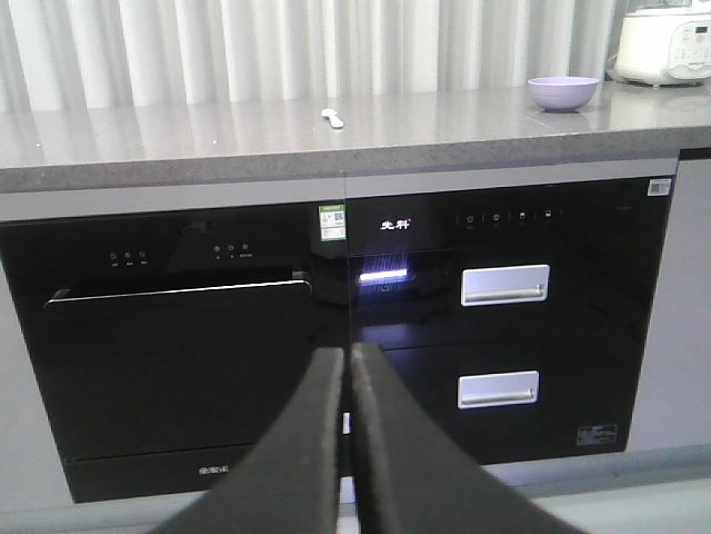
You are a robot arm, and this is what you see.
how far away is the surface at (479, 38) from the camera in this shot Roughly 4.8 ft.
Estimate the true distance between the surface at (479, 38) and the surface at (220, 19). Roughly 2.2 ft.
camera to the surface at (177, 87) distance pls Roughly 4.9 ft.
For this image, is the surface at (394, 294) less than 2 ft away from the camera? (Y/N) N.
Not the pixel distance, the real one: how far is the surface at (177, 87) from the surface at (394, 294)? Roughly 2.9 ft.
Estimate, in the real 3D scene, the distance from the surface at (100, 379) to the surface at (296, 95). Roughly 2.9 ft.
depth from camera for the surface at (296, 95) Roughly 4.9 ft.
